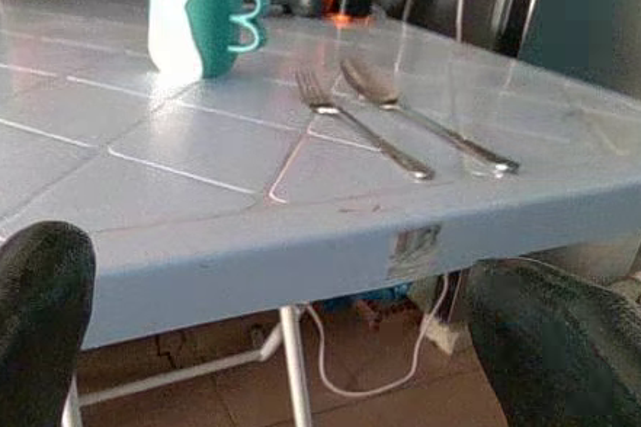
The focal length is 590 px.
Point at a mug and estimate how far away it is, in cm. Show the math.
Position in the image: (202, 26)
Edges: (150, 14), (257, 14)
Apparent size = 257 - 150 = 107 px
Real size ≈ 9.1 cm
Distance = focal length * real size / apparent size = 590 * 9.1 / 107 = 50.2 cm
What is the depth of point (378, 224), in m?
0.315
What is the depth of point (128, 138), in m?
0.392
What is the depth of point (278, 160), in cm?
37.8
